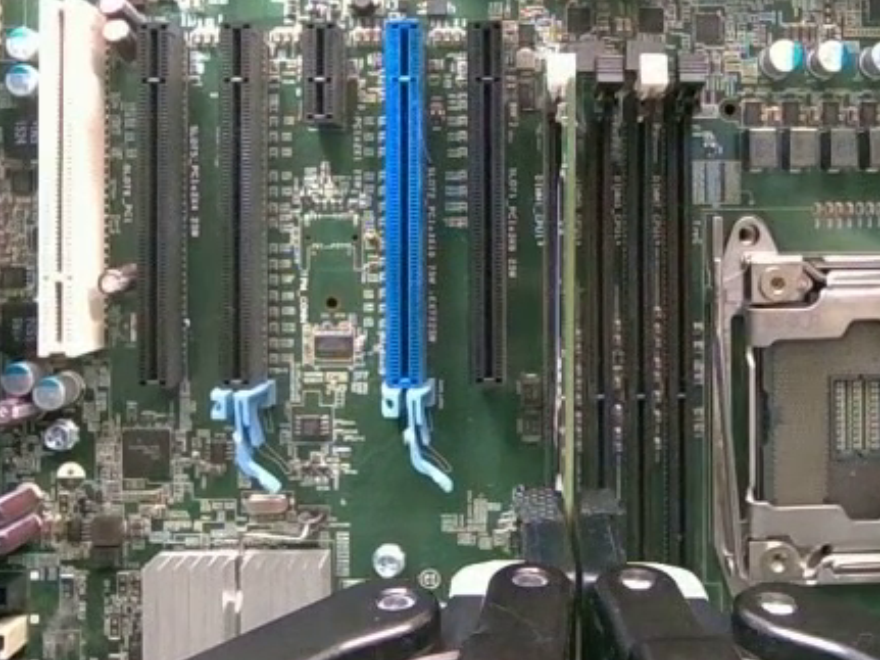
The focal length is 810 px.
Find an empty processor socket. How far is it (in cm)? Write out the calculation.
Pixel: (858, 411)
Edge pixels: (862, 582), (865, 253)
Apparent span = sqrt((865 - 862)^2 + (582 - 253)^2) = 329 px
True span: about 8.4 cm
Depth = focal length * true span / apparent span = 810 * 8.4 / 329 = 20.7 cm
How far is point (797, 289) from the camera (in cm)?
20.4
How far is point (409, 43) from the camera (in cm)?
19.9
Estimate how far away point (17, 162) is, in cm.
20.3
